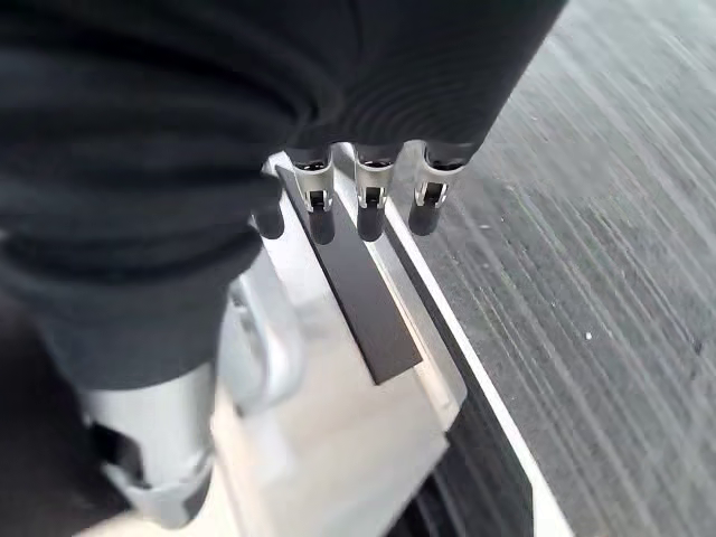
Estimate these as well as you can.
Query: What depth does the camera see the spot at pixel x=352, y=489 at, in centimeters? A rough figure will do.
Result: It's about 20 centimeters away.
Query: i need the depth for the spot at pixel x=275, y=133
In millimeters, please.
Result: Close to 58 millimeters.
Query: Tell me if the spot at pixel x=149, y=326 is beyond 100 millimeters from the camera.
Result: no
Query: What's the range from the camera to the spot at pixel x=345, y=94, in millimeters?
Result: Depth: 69 millimeters.
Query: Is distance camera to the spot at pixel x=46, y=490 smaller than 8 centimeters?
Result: no
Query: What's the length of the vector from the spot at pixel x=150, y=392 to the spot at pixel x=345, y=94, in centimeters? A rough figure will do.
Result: The distance is about 7 centimeters.
